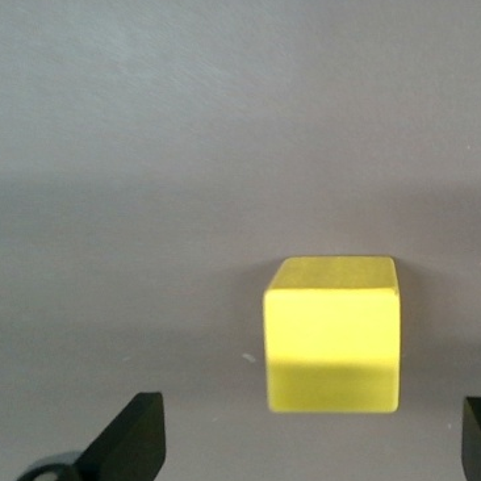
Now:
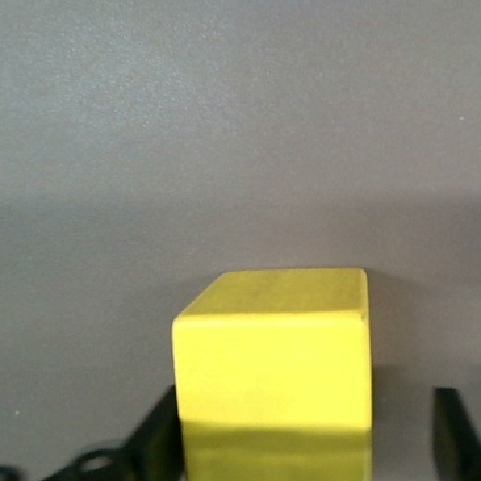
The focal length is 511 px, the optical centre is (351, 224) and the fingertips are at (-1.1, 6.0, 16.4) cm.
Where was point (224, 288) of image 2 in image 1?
[292, 270]
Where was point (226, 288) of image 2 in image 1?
[294, 270]
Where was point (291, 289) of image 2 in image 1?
[342, 272]
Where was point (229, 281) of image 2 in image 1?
[294, 265]
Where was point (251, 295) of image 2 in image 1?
[314, 275]
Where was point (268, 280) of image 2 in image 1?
[323, 264]
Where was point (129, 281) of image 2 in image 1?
[216, 262]
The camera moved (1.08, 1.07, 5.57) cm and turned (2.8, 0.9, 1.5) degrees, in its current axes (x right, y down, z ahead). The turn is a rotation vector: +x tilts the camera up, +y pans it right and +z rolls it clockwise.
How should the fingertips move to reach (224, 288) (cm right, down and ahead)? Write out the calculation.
In image 1: (292, 270)
Lens distortion: small
Corrected for the turn = (292, 270) rotated by (-2.8, -0.9, -1.5) degrees = (285, 297)
Shift in x = 285 - 224 = 61 px
Pixels from centre = 285 - 351 = -66 px
Depth = (focal length * move right - pixels from centre * move ahead) / shift = (511 * 1.08 - (-66) * 5.57) / 61 = (551.88 - (-367.62)) / 61 = 919.5 / 61 = 15.1 cm
Right of the camera = (x - centre x) * depth / focal length = (224 - 351) * 15.1 / 511 = -3.8 cm
Down from the camera = (y - centre y) * depth / focal length = (288 - 224) * 15.1 / 511 = 1.9 cm
From the fingertips = (right, down, depth) - fingertips = (-3.8, 1.9, 15.1) - (-1.1, 6.0, 16.4) = (-2.7, -4.1, -1.3) cm
Between the fingers? no
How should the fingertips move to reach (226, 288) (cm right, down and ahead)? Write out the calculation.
In image 1: (294, 270)
Lens distortion: small
Corrected for the turn = (294, 270) rotated by (-2.8, -0.9, -1.5) degrees = (287, 297)
Shift in x = 287 - 226 = 61 px
Pixels from centre = 287 - 351 = -64 px
Depth = (focal length * move right - pixels from centre * move ahead) / shift = (511 * 1.08 - (-64) * 5.57) / 61 = (551.88 - (-356.48)) / 61 = 908.36 / 61 = 14.9 cm
Right of the camera = (x - centre x) * depth / focal length = (226 - 351) * 14.9 / 511 = -3.6 cm
Down from the camera = (y - centre y) * depth / focal length = (288 - 224) * 14.9 / 511 = 1.9 cm
From the fingertips = (right, down, depth) - fingertips = (-3.6, 1.9, 14.9) - (-1.1, 6.0, 16.4) = (-2.5, -4.1, -1.5) cm
Between the fingers? no
